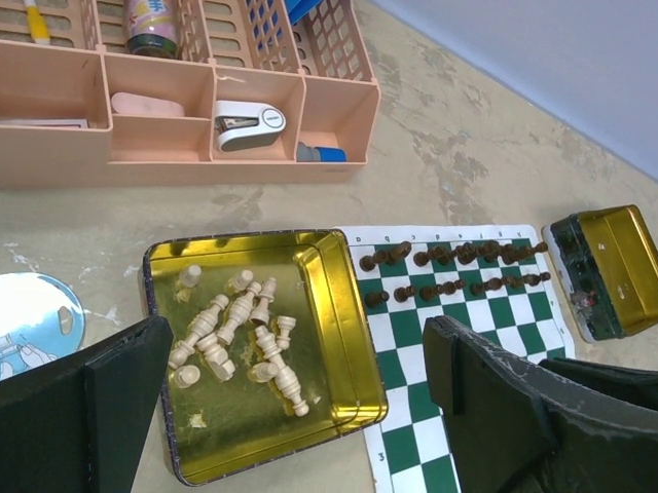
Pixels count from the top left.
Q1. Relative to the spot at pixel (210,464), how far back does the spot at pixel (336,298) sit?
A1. 0.08 metres

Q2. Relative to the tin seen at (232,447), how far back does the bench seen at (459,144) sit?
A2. 0.26 metres

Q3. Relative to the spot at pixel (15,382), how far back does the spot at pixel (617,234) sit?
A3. 0.60 metres

